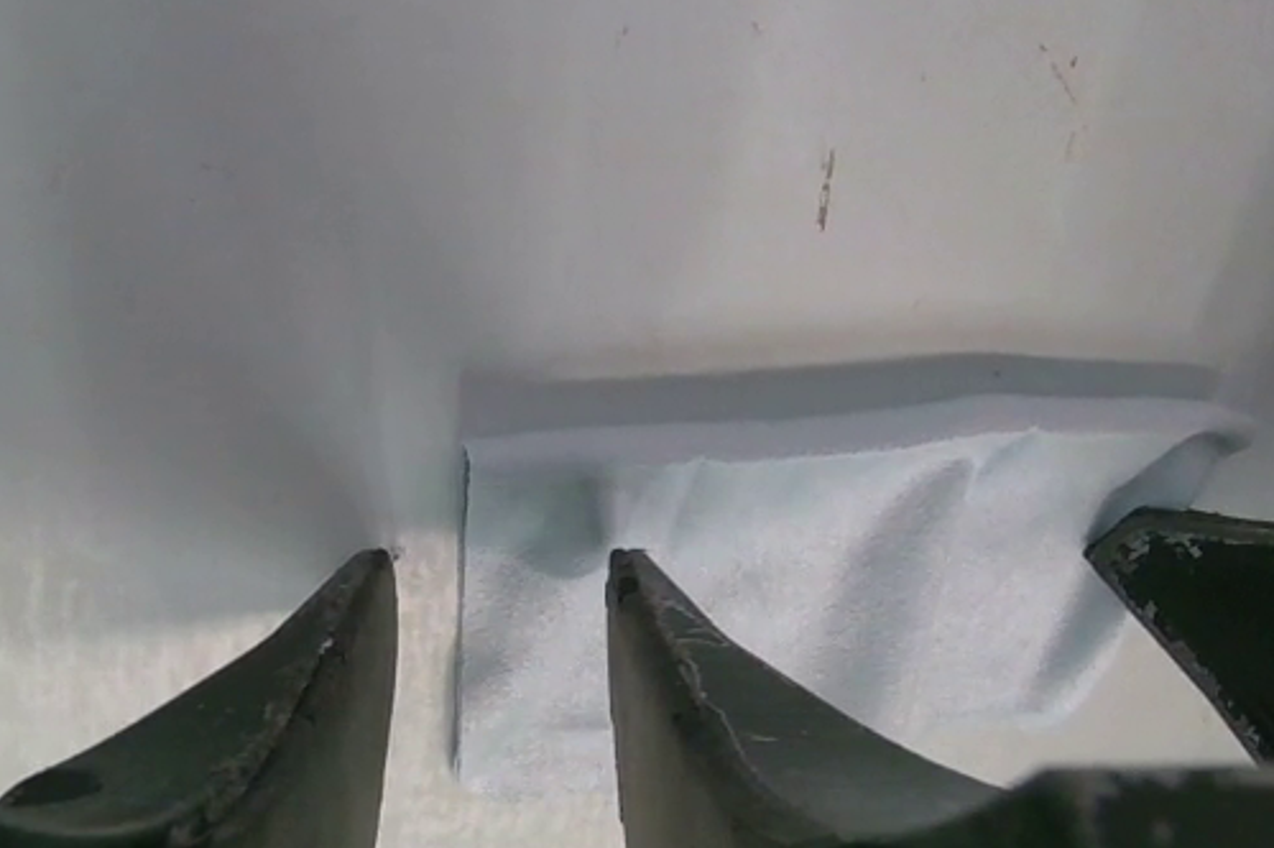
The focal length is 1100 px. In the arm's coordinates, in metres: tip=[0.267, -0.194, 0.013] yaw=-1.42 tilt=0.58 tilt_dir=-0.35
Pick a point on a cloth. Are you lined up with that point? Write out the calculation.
Cloth: at (866, 507)
Where the gripper would land: (481, 553)
Error right in the image ≈ 0.062 m
Error up in the image ≈ -0.001 m
Image right, in the arm's axes = (cos(yaw), sin(yaw)) = (cos(-1.42), sin(-1.42)) = (0.150, -0.989)
Image up, in the arm's axes = (-sin(yaw), cos(yaw)) = (0.989, 0.150)
Move = error right · image right + error up · image up = 0.062 · (0.150, -0.989) + (-0.001) · (0.989, 0.150) = (0.008, -0.061) m
Goal = tip + move = (0.267, -0.194) + (0.008, -0.061) = (0.275, -0.255) m
Length of the move = √(0.008² + (-0.061)²) = 0.062 m
Lined up (within 0.02 m)? 0.062 ≥ 0.02, so no
